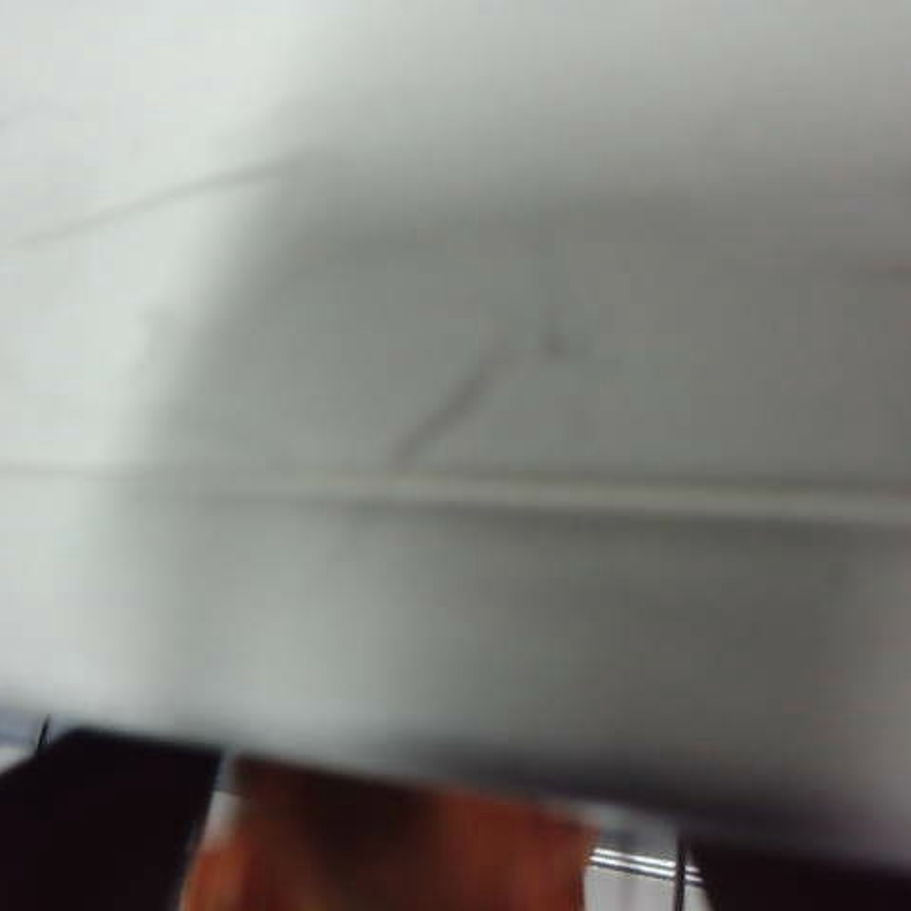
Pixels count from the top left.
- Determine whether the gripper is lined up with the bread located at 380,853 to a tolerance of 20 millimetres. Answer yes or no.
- no
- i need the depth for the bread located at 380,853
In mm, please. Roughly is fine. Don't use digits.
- one hundred thirty-eight millimetres
